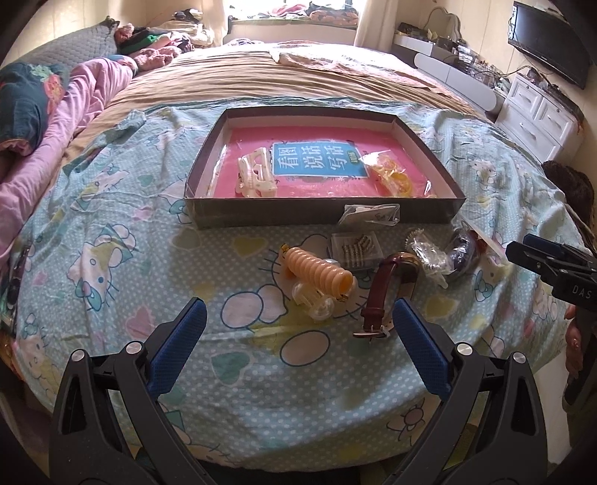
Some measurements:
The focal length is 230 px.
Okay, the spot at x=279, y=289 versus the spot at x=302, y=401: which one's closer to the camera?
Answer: the spot at x=302, y=401
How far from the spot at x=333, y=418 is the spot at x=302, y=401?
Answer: about 2.6 centimetres
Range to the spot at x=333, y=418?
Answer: about 11.8 centimetres
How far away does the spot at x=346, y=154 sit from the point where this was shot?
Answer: about 30.0 centimetres
